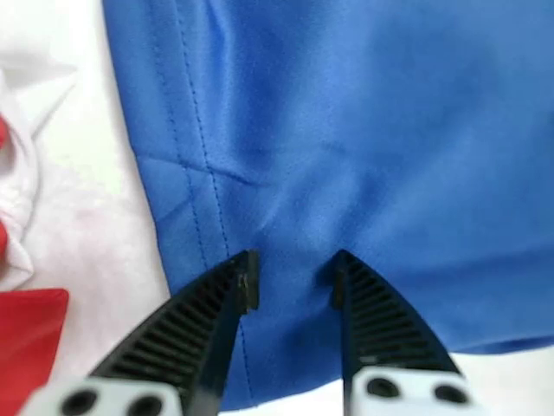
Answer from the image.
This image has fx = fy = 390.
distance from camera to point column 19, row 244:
13 cm
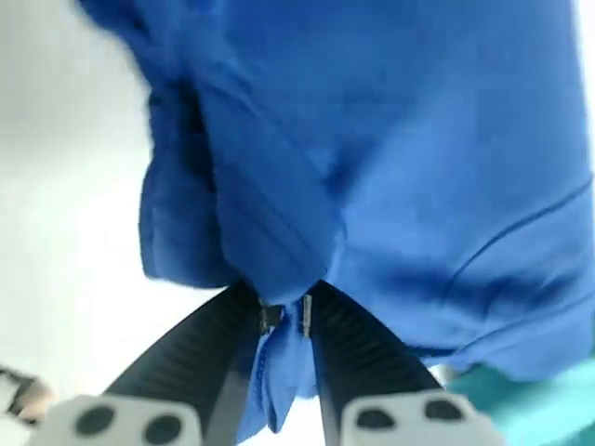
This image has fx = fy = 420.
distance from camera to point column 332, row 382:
9 cm
